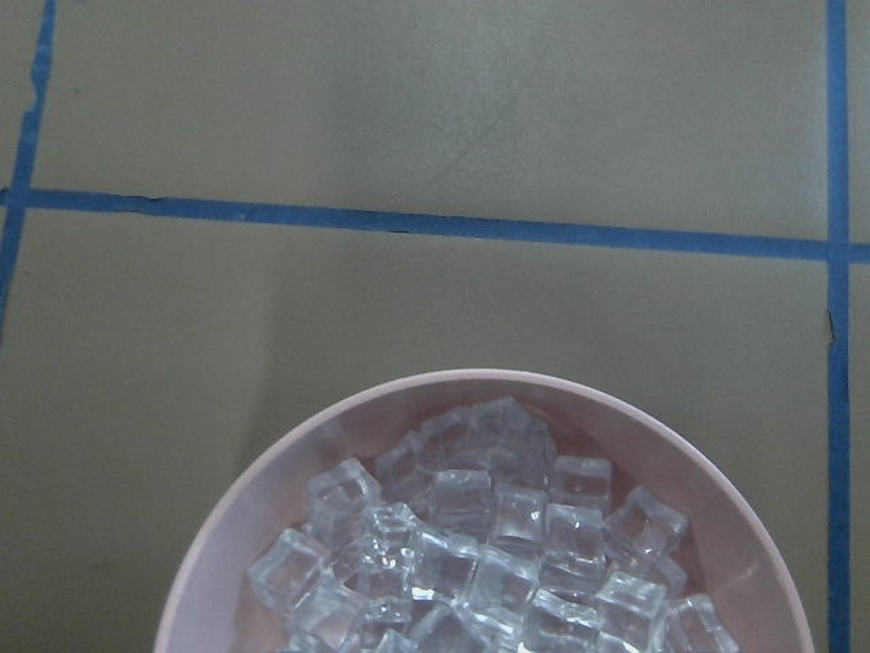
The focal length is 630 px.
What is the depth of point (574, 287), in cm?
30.4
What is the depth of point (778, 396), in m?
0.296
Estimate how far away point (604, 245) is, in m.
0.306
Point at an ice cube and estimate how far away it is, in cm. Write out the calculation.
Location: (558, 626)
Endpoints: (525, 621), (597, 621)
Apparent size = 597 − 525 = 72 px
Actual size ≈ 2.6 cm
Depth = focal length × actual size / apparent size = 630 × 2.6 / 72 = 22.8 cm
